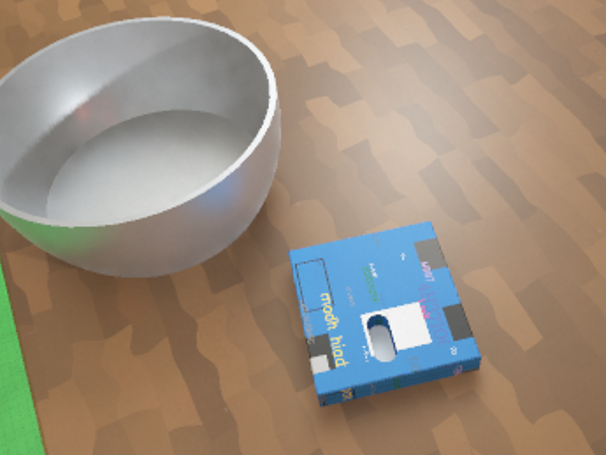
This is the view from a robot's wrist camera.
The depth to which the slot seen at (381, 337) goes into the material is 0.9 centimeters.
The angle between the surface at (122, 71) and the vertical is 12 deg.
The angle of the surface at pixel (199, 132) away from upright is 90 deg.
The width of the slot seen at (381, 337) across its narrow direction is 0.9 centimeters.
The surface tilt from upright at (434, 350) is 90 deg.
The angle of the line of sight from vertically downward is 40 deg.
